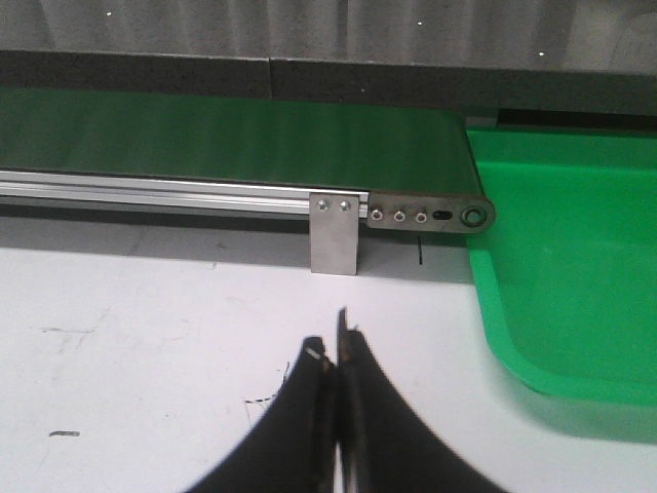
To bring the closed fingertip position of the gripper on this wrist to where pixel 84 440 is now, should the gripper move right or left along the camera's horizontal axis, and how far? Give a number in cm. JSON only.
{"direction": "left", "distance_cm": 12.7}

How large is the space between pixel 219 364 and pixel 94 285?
12.2 cm

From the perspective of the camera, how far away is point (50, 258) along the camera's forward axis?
38.4cm

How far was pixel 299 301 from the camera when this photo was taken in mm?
347

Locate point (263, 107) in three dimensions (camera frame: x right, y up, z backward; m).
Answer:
(-0.054, 0.111, -0.442)

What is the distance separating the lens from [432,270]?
374mm

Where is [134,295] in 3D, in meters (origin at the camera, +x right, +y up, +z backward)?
(-0.132, -0.042, -0.352)

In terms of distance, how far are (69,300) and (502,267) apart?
309mm

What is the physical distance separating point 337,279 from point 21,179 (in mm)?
230

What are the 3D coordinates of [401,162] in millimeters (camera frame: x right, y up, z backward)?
(55, 52, -364)

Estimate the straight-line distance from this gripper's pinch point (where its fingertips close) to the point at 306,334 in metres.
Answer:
0.209

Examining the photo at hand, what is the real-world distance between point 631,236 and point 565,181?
9.4 cm

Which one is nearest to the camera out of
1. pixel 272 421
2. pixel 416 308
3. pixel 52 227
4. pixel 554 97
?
pixel 272 421

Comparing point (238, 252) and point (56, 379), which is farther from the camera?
point (238, 252)

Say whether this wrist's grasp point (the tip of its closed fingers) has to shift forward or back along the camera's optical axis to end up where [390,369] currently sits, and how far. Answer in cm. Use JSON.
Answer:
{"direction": "forward", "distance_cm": 18.4}

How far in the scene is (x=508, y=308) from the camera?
34.2 cm

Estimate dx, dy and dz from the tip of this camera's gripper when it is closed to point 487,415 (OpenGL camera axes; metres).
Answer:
(0.084, -0.066, -0.158)

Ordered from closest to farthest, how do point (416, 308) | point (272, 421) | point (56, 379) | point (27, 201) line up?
point (272, 421), point (56, 379), point (416, 308), point (27, 201)

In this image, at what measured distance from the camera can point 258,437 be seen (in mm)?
74

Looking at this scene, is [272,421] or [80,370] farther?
[80,370]

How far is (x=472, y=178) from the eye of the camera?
34.5 centimetres

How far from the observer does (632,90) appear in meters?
0.463

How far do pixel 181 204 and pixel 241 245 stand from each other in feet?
0.215

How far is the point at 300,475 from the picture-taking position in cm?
6.4

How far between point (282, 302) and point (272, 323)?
0.80 inches

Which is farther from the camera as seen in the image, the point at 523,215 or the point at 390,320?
the point at 523,215

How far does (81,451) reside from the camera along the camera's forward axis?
25.8 cm
